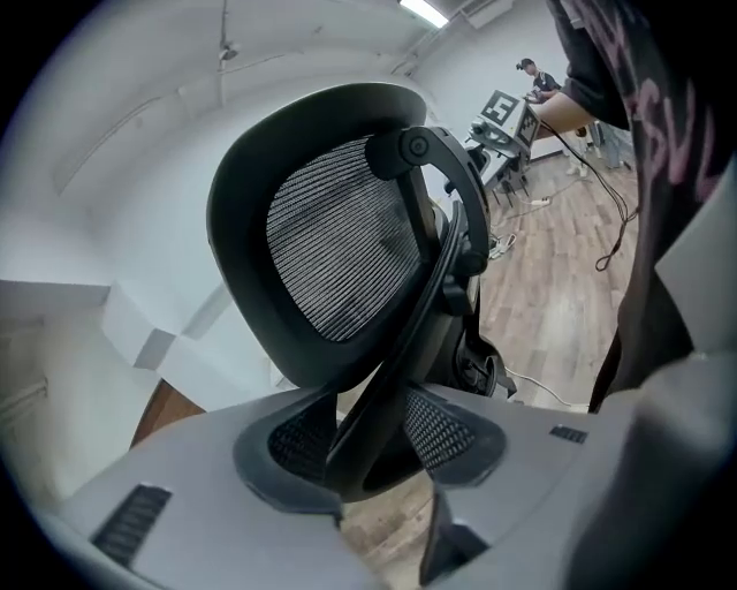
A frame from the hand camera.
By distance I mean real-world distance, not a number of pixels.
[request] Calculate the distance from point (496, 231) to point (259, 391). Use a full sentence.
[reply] Going straight from point (496, 231) to point (259, 391) covers 3021 millimetres.
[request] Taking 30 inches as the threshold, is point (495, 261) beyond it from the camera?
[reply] Yes.
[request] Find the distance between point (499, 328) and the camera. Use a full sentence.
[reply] In this image, the depth of point (499, 328) is roughly 1028 millimetres.
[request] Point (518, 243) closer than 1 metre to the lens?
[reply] No.
